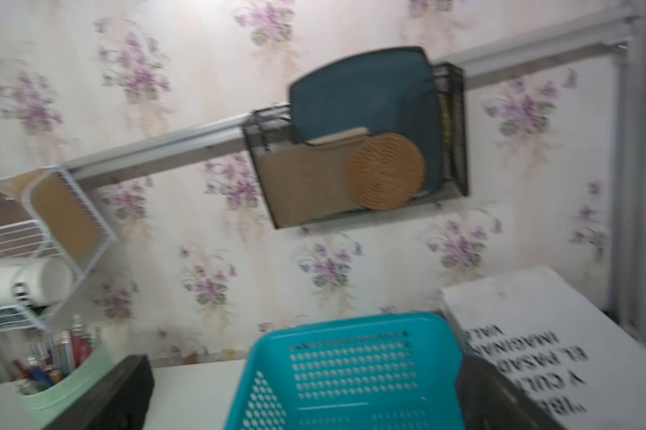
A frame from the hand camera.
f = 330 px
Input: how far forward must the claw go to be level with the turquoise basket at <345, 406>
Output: 21.8 centimetres ahead.
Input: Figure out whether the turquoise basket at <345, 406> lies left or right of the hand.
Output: I'm going with right.
